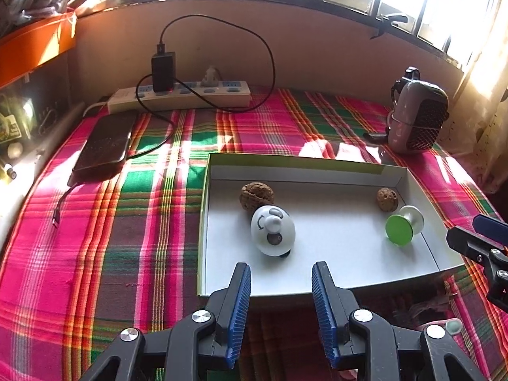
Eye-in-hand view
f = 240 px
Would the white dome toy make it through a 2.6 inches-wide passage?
yes

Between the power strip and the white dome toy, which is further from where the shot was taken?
power strip

